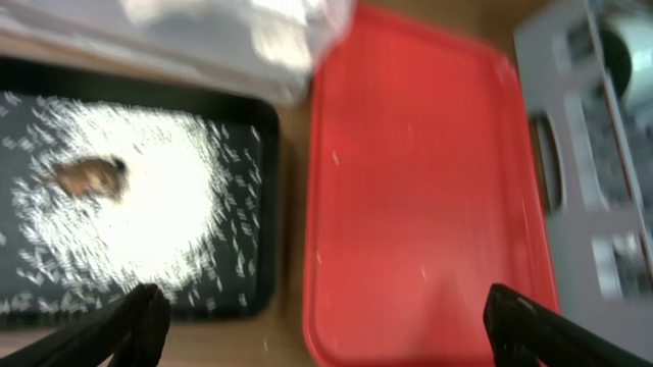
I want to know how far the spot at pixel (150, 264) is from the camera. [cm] About 25.9 centimeters.
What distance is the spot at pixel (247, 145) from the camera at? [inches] About 12.5 inches.
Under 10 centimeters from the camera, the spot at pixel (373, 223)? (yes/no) No.
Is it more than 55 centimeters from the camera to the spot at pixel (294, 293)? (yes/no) No.
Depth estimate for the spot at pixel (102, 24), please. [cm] About 29.3 centimeters.
